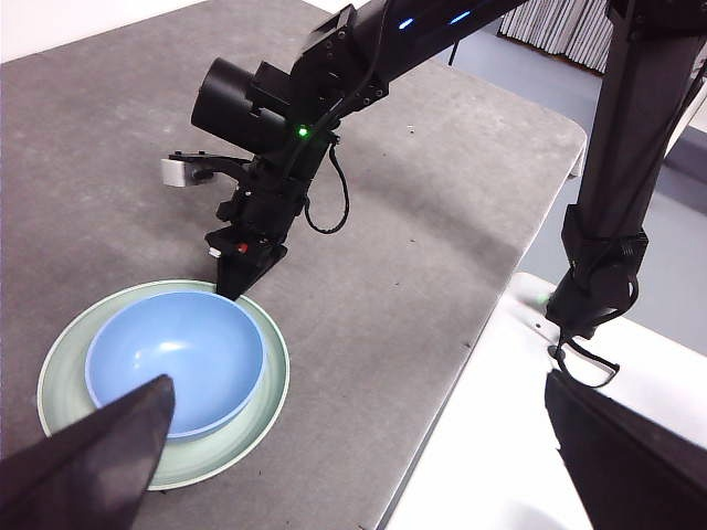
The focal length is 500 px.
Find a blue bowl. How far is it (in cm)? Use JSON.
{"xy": [194, 337], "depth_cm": 47.5}
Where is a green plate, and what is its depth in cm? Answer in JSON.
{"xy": [192, 460], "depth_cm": 40.8}
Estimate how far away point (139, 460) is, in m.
0.106
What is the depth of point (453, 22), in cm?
35.2
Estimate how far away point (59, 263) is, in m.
0.519
